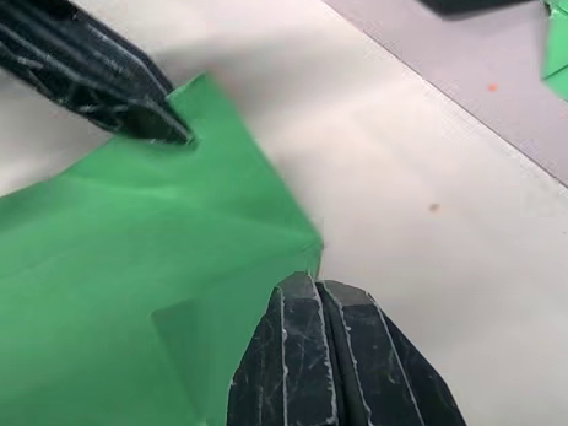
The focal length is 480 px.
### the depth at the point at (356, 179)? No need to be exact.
The camera is 21 centimeters from the point at (356, 179).

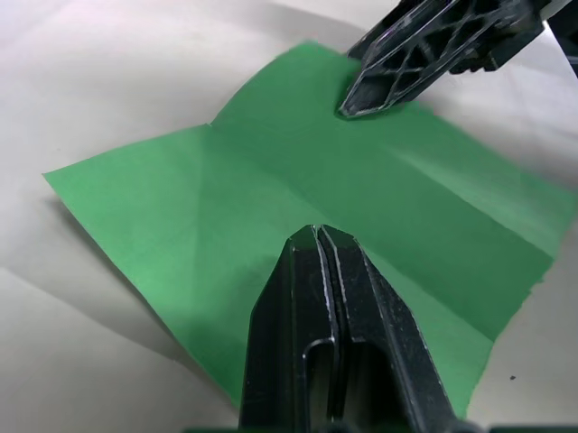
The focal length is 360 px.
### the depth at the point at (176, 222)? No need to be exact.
The camera is 11 centimeters from the point at (176, 222).

